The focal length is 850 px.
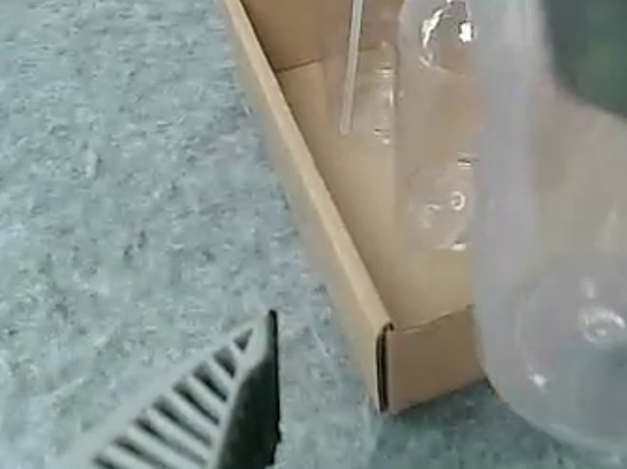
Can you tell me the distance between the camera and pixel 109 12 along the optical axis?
361 millimetres

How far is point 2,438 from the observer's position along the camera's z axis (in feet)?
0.823

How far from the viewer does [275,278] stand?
27.3 cm

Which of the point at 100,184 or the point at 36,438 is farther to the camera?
the point at 100,184

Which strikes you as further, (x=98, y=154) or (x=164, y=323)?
(x=98, y=154)

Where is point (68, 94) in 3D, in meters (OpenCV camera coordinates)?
(-0.094, -0.054, 0.333)

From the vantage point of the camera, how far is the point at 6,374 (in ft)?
0.863

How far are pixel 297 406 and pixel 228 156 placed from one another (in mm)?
100

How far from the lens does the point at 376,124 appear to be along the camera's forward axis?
30.3 cm

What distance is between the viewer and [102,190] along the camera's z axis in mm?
302

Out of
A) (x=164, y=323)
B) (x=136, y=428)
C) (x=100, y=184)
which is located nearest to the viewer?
(x=136, y=428)

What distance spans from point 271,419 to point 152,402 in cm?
2.1

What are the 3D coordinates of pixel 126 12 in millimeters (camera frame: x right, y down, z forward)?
(-78, -94, 360)

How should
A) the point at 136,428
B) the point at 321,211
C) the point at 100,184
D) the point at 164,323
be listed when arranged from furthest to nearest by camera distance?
the point at 100,184
the point at 164,323
the point at 321,211
the point at 136,428

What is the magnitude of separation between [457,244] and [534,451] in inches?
2.80

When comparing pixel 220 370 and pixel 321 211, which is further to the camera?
pixel 321 211

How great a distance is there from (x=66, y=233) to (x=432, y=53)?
5.80 inches

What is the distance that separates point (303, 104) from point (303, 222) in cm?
6.7

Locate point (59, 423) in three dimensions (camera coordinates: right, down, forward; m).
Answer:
(-0.072, 0.054, 0.252)

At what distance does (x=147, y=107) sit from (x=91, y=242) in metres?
0.063

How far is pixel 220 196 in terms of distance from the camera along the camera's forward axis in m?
0.296

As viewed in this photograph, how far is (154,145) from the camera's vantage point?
31.3cm

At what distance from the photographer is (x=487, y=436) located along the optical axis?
0.238 meters
